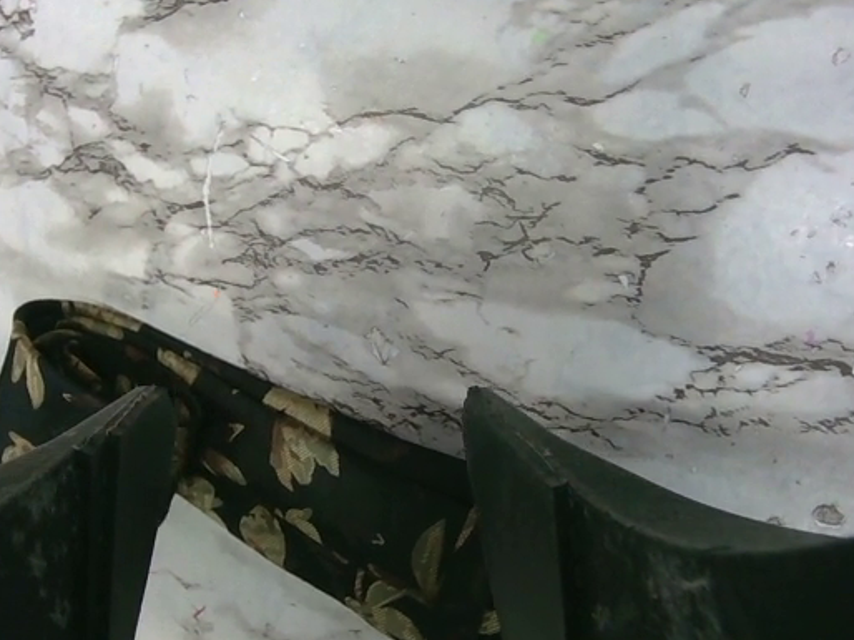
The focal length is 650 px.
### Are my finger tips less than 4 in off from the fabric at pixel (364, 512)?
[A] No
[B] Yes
B

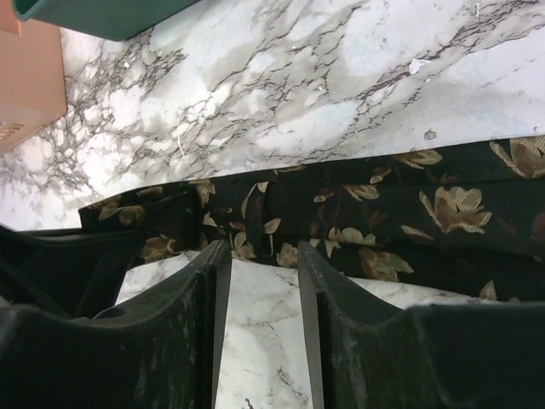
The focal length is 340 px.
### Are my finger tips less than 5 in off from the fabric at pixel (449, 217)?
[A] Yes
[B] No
A

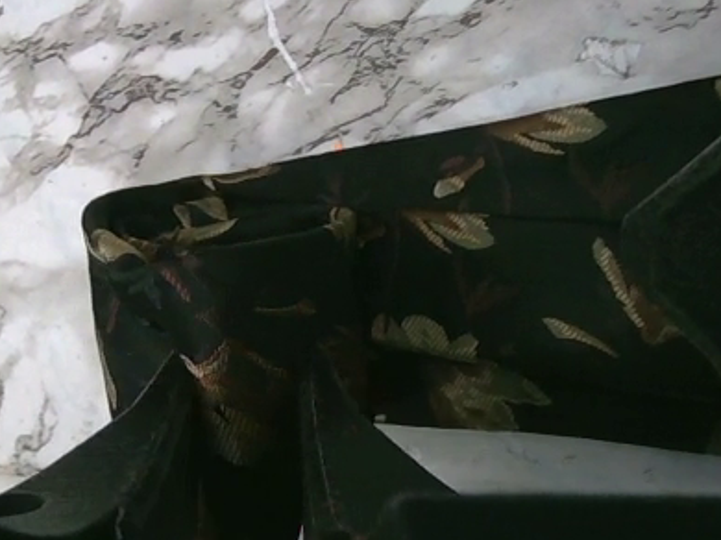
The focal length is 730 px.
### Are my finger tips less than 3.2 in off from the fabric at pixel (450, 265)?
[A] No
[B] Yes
B

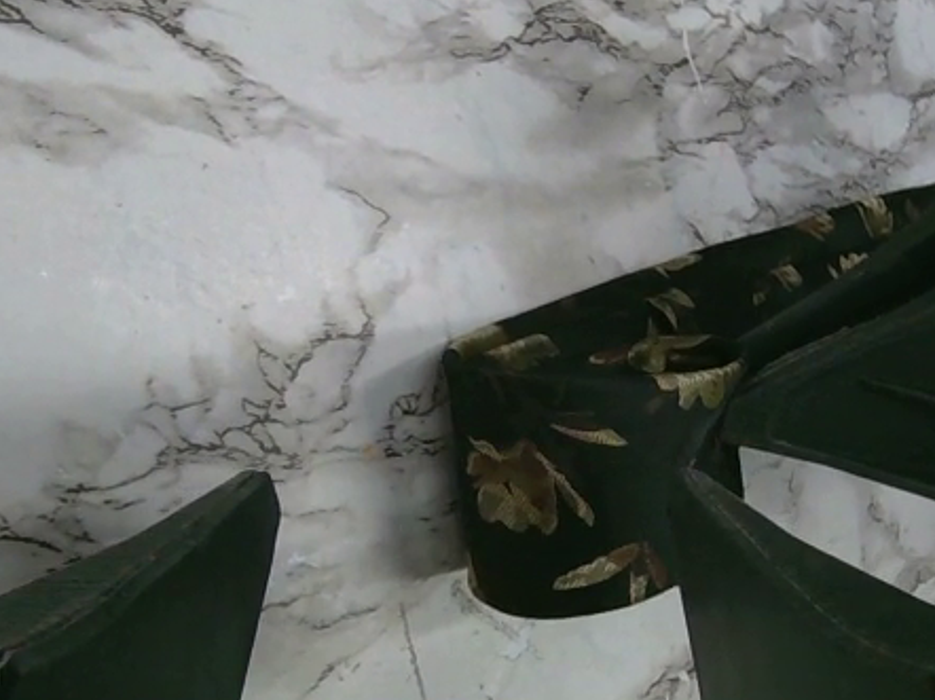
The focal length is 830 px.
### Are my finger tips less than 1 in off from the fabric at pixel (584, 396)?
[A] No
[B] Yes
A

